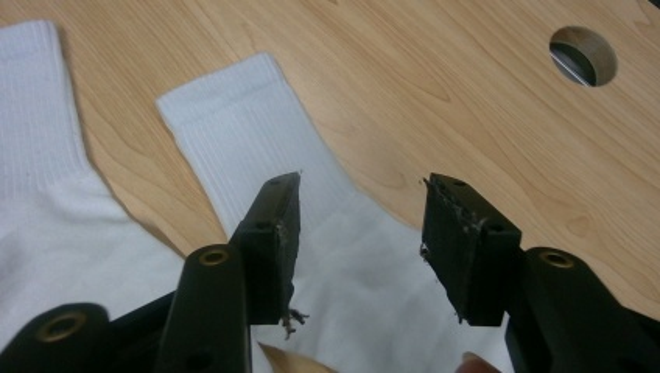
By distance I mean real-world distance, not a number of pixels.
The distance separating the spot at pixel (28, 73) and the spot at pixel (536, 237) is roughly 29.7 cm.
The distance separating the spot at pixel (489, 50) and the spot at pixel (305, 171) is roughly 15.3 cm.
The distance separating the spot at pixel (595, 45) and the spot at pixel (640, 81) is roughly 3.9 cm.
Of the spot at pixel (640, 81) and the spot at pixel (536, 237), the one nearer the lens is the spot at pixel (536, 237).
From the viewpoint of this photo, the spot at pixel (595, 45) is 24.5 cm away.
